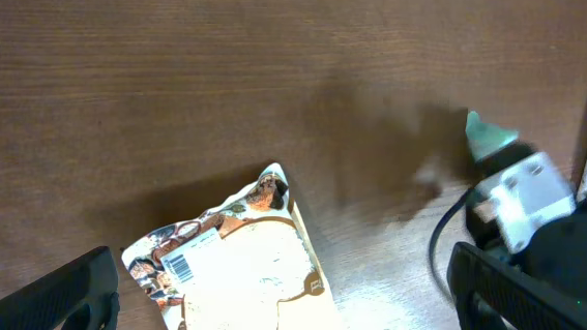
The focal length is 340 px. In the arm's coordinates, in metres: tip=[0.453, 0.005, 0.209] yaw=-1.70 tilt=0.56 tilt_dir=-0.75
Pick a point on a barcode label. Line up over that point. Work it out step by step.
Barcode label: pixel (178, 266)
Going straight down, the gripper lands at: (200, 178)
Error right in the picture ≈ -0.020 m
Error up in the picture ≈ -0.067 m
Picture right, in the arm's axes = (cos(yaw), sin(yaw)) = (cos(-1.70), sin(-1.70)) = (-0.129, -0.992)
Picture up, in the arm's axes = (-sin(yaw), cos(yaw)) = (0.992, -0.129)
Move = error right × picture right + error up × picture up = -0.020 × (-0.129, -0.992) + (-0.067) × (0.992, -0.129) = (-0.064, 0.028) m
Target = tip + move = (0.453, 0.005) + (-0.064, 0.028) = (0.389, 0.033) m
Length of the move = √((-0.064)² + 0.028²) = 0.070 m
Lined up before moving (within 0.02 m)? 0.070 ≥ 0.02, so no
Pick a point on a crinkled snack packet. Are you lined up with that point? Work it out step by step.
Crinkled snack packet: pixel (225, 267)
Going straight down, the gripper lands at: (200, 178)
Error right in the picture ≈ 0.019 m
Error up in the picture ≈ -0.074 m
Picture right, in the arm's axes = (cos(yaw), sin(yaw)) = (cos(-1.70), sin(-1.70)) = (-0.129, -0.992)
Picture up, in the arm's axes = (-sin(yaw), cos(yaw)) = (0.992, -0.129)
Move = error right × picture right + error up × picture up = 0.019 × (-0.129, -0.992) + (-0.074) × (0.992, -0.129) = (-0.076, -0.009) m
Target = tip + move = (0.453, 0.005) + (-0.076, -0.009) = (0.377, -0.004) m
Length of the move = √((-0.076)² + (-0.009)²) = 0.077 m
Lined up (within 0.02 m)? 0.077 ≥ 0.02, so no
